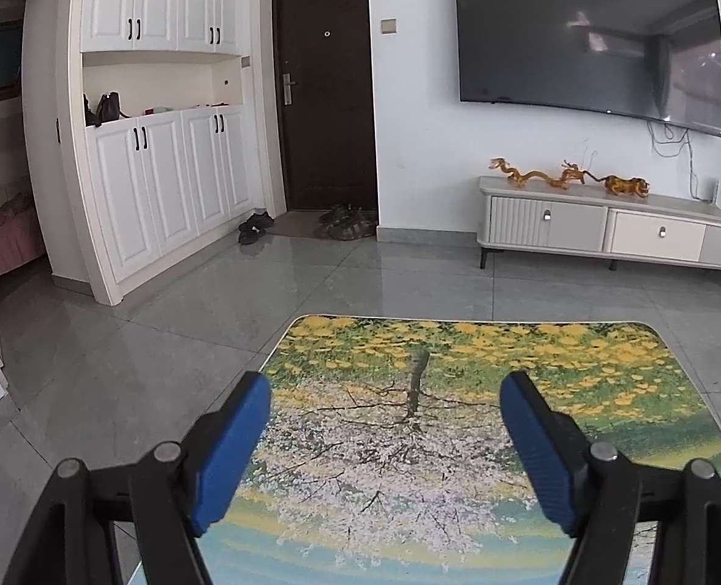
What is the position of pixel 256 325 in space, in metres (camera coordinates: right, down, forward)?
(-0.422, 0.137, 1.483)

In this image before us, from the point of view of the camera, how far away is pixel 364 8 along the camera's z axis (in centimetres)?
212.9

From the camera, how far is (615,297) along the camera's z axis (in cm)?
143.9

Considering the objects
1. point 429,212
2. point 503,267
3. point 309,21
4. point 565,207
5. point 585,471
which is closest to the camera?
point 585,471

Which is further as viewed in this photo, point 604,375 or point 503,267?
point 503,267

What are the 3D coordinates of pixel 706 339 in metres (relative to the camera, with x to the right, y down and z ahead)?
(1.418, 0.219, 1.052)

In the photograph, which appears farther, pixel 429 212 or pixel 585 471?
pixel 429 212

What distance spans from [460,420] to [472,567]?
17.5 cm

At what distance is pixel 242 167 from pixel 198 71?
33.27 inches

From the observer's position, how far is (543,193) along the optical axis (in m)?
1.543

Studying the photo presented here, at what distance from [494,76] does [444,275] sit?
1.044 meters

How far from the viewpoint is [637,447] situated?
297mm

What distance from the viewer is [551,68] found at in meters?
1.440

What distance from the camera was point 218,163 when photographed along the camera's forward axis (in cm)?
237.0

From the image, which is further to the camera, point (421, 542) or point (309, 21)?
point (309, 21)

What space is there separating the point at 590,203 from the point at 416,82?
1.088m

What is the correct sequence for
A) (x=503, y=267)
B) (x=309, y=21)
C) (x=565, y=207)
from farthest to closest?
1. (x=309, y=21)
2. (x=503, y=267)
3. (x=565, y=207)

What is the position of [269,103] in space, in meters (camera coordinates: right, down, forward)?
(-0.725, -1.447, 2.584)

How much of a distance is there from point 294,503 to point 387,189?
197.0cm

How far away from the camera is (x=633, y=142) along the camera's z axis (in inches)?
58.47

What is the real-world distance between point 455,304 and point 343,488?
50.28 inches

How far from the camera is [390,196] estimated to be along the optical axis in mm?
2115

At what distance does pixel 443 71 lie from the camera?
1.685 m
